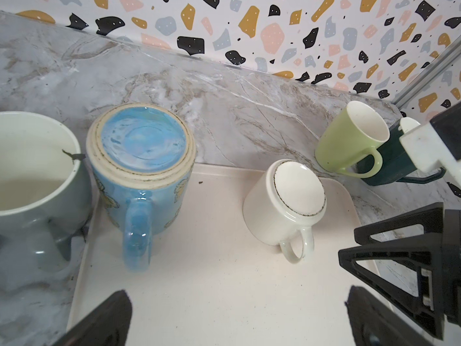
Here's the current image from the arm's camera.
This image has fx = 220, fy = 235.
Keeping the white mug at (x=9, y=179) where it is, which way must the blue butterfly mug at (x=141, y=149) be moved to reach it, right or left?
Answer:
left
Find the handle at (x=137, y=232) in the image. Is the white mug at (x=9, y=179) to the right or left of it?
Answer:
left
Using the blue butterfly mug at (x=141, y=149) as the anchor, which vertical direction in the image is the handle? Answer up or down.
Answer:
down
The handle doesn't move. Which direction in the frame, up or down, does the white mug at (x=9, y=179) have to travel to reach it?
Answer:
down
